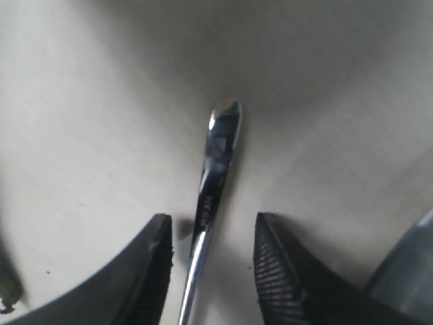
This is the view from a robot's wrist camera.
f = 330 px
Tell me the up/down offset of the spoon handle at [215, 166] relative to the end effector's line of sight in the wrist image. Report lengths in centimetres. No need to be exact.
Up by 3 centimetres.
